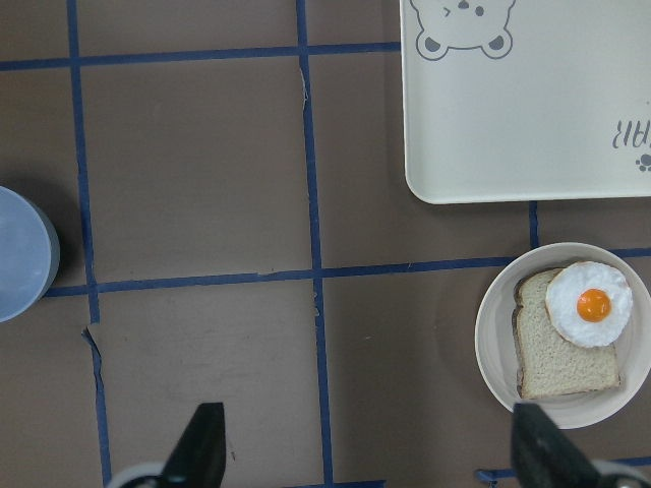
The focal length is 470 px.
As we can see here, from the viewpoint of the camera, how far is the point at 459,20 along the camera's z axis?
50.6cm

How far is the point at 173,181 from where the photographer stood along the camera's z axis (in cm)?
50.4

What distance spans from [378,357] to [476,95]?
11.99 inches

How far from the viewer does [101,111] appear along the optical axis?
498mm

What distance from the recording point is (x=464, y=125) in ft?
1.676

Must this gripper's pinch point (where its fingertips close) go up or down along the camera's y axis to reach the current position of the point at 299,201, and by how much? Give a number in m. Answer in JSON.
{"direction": "up", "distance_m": 0.105}

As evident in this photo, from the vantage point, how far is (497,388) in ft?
1.650

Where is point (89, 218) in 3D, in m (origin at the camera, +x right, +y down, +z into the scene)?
(-0.255, -0.030, 0.502)

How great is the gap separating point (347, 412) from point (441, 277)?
18.2cm

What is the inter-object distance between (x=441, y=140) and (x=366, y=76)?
106 millimetres

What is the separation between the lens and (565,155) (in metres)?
0.517

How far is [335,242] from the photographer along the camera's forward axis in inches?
20.16

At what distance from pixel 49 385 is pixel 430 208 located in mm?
454

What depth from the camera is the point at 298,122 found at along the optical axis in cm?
50.6

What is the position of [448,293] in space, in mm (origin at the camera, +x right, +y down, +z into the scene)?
(132, 52, 519)

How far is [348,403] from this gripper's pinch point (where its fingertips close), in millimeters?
377

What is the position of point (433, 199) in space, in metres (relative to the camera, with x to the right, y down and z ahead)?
(0.114, -0.050, 0.509)

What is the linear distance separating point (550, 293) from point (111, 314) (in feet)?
1.540

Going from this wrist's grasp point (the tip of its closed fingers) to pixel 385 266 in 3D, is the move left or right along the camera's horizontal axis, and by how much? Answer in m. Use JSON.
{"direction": "right", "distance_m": 0.050}

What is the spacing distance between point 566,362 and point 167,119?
0.499 metres

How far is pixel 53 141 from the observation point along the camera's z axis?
0.498 meters

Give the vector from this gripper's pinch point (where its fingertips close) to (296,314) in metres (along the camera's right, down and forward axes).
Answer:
(-0.047, 0.017, 0.353)
